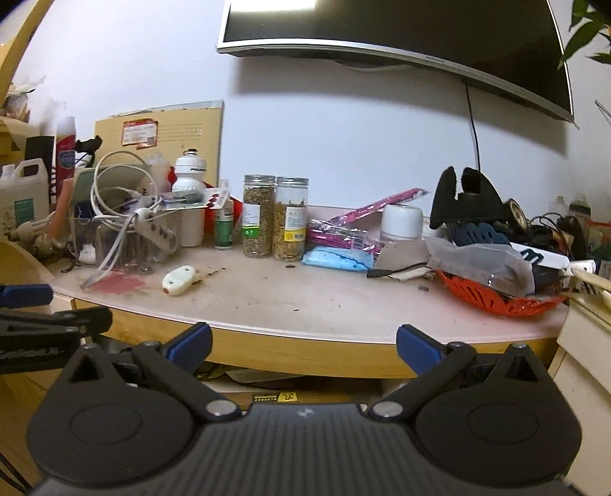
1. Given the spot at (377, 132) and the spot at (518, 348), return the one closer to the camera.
spot at (518, 348)
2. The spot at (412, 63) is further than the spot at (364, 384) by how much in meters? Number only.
0.086
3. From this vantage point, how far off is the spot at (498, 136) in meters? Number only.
0.567
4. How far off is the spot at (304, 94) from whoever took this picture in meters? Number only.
0.585
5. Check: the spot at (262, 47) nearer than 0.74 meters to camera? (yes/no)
yes
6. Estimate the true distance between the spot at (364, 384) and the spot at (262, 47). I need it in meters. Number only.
0.672
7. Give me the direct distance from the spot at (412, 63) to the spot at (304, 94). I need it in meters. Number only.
0.262
